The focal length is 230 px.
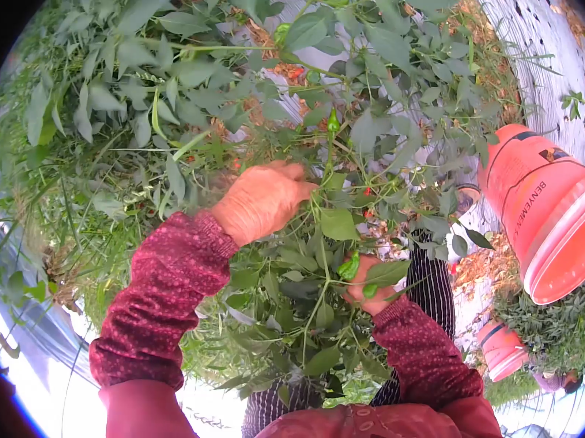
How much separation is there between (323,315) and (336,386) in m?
0.21

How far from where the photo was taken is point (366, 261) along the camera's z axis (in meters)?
0.32

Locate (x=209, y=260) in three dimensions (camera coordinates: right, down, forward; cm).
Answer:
(-8.0, 3.9, 20.5)

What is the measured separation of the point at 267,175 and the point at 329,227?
0.09 m

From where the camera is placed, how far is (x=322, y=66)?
0.39m

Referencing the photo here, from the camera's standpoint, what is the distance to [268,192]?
23.9 centimetres

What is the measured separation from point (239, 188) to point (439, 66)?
13.02 inches

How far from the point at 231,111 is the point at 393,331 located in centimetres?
34.3

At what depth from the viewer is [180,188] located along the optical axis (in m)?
0.22

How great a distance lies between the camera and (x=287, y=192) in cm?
24.1

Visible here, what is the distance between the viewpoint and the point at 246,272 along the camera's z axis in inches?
13.96

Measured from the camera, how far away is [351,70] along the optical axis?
267mm

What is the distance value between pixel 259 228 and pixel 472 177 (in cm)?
56.1

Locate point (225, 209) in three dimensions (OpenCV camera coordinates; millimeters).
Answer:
(-71, -10, 230)

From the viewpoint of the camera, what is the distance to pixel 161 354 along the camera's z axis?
0.16 meters

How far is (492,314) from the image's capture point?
2.920ft

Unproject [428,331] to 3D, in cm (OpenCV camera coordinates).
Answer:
(17.2, 14.6, 22.5)

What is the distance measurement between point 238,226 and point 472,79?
1.971ft
